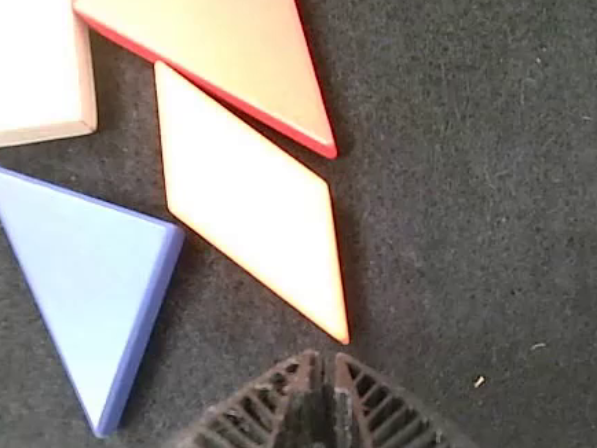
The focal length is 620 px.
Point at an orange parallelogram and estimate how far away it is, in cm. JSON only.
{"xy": [256, 199], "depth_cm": 13.1}
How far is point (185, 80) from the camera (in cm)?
13.6
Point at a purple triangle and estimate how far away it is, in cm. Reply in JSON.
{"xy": [88, 272], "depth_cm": 13.2}
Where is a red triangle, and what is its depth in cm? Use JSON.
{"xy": [212, 35], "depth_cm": 14.1}
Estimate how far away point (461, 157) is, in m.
0.139
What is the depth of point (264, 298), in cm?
13.8
